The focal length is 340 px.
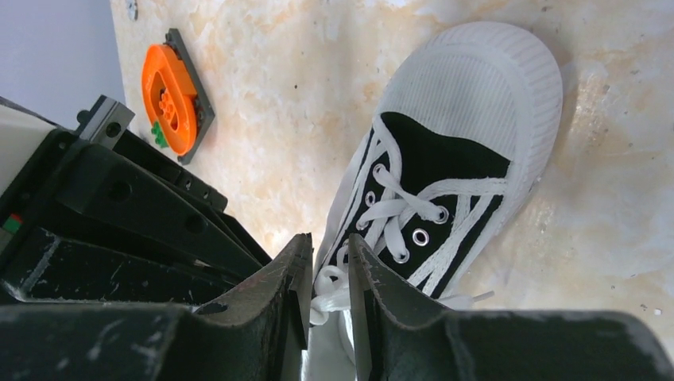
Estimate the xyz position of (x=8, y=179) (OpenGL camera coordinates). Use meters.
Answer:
(-0.103, 0.004, -0.106)

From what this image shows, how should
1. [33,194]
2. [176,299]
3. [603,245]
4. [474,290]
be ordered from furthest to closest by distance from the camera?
[474,290]
[603,245]
[176,299]
[33,194]

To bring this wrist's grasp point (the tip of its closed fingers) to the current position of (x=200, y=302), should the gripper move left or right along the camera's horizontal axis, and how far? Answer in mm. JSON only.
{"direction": "left", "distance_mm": 54}

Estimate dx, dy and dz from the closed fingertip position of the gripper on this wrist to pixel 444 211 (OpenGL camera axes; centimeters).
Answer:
(5.4, 1.2, -1.1)

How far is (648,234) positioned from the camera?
0.488 ft

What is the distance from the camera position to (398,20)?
210mm

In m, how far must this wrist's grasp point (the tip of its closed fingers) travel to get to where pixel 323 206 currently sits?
0.154

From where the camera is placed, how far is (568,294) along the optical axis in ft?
0.581

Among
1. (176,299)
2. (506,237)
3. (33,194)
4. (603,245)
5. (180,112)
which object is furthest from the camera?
(180,112)

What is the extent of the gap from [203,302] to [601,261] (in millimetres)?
186

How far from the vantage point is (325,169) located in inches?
11.39

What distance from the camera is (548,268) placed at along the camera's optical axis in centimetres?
18.2

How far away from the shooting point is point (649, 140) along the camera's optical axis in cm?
14.2

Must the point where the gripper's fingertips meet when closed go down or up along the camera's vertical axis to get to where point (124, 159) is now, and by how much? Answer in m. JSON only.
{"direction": "up", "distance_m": 0.032}

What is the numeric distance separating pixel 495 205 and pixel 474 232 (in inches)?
0.62

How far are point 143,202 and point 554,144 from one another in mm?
183

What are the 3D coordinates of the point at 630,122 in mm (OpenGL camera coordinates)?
(125, 30, -144)

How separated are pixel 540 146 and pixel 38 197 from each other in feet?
0.616

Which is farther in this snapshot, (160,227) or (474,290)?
(474,290)

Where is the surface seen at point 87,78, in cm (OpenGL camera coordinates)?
(-46.5, 21.3, -63.1)

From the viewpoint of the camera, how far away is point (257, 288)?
0.283 ft

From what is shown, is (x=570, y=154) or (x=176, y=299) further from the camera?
(x=570, y=154)

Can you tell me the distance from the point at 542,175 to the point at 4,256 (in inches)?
8.60

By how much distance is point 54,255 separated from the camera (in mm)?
105

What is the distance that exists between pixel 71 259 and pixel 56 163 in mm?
34

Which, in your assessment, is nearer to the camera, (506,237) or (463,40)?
(463,40)

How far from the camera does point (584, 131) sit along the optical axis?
0.514 ft
